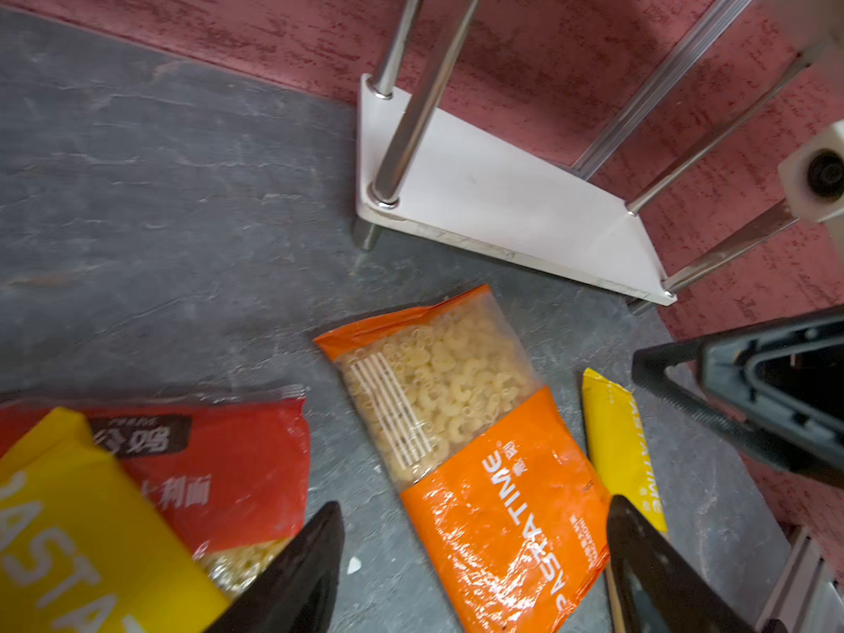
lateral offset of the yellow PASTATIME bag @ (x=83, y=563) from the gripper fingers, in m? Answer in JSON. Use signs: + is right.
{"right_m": -0.157}
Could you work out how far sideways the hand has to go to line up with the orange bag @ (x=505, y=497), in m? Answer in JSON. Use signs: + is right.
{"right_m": 0.026}
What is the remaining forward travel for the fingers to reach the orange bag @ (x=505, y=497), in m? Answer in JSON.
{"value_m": 0.132}
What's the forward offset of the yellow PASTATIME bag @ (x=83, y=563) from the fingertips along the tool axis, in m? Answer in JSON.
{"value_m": 0.026}
